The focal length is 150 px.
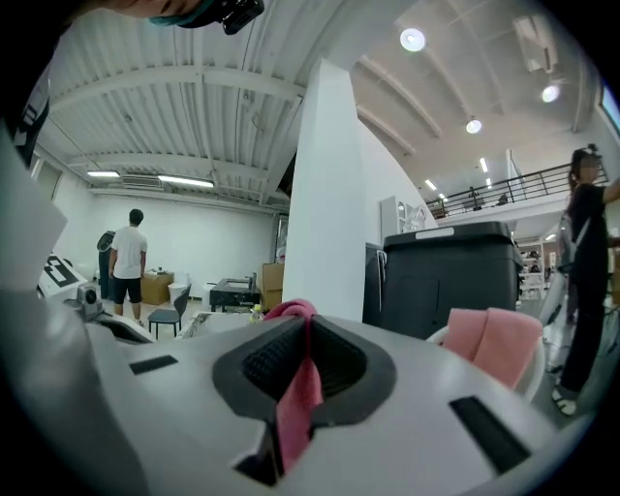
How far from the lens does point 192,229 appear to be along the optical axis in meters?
3.068

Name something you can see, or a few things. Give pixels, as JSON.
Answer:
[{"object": "towel", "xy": [300, 387]}]

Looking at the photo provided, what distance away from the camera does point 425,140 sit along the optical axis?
3.650 m

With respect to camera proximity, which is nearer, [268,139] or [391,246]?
[391,246]

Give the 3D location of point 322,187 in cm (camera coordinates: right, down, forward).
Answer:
(3.6, -19.1, 46.1)

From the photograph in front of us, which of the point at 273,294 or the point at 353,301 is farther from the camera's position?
the point at 273,294

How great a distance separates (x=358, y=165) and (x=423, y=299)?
1.887ft

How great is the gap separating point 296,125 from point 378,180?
4.686 ft

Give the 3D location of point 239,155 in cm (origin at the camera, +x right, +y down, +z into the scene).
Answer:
(-123.8, -155.7, 214.8)

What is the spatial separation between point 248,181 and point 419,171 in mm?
5620

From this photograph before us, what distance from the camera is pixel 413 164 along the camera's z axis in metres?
4.392

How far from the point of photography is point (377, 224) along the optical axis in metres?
1.890

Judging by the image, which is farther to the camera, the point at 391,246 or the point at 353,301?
the point at 391,246

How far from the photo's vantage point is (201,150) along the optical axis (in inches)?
73.70

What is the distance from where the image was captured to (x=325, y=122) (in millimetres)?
501

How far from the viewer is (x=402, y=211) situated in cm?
182.9

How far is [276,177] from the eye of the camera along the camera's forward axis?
2.448m

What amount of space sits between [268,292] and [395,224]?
5.660 ft
